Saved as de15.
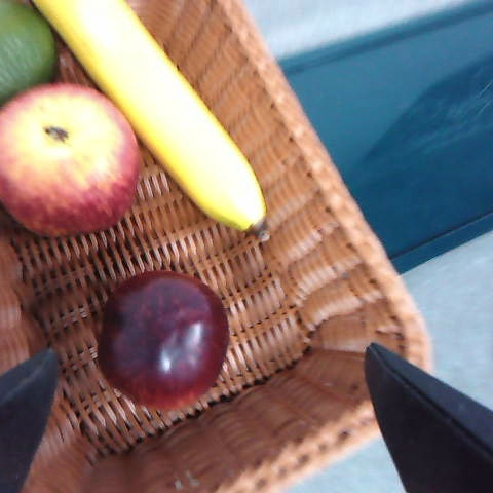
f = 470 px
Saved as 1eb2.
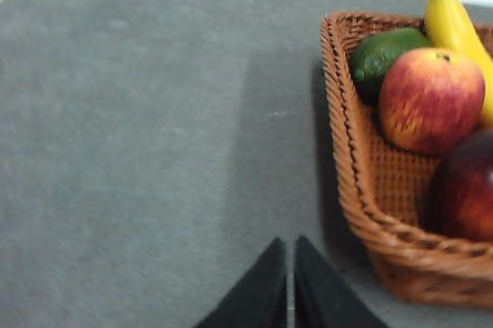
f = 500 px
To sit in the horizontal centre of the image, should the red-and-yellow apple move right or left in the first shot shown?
right

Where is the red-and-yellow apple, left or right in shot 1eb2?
right

